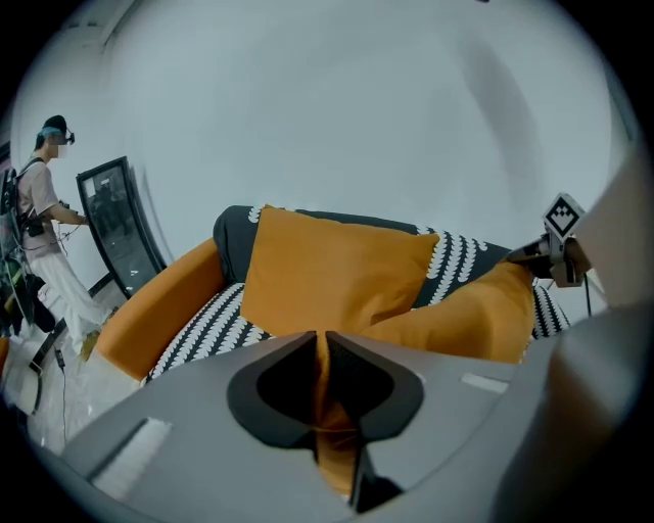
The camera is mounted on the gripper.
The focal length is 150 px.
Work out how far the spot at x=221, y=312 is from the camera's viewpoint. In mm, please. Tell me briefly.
From where the picture was taken, the spot at x=221, y=312 is about 470 millimetres away.
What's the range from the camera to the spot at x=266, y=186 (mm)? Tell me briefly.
Along the camera's viewing axis, the spot at x=266, y=186 is 529 millimetres out.
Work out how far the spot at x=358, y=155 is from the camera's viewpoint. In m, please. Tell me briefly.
From the viewpoint of this photo, the spot at x=358, y=155 is 0.423 metres away.
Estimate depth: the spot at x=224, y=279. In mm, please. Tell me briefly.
The camera is separated from the spot at x=224, y=279 by 612 millimetres.
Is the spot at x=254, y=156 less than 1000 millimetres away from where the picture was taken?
yep
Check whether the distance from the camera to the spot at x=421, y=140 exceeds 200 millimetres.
yep
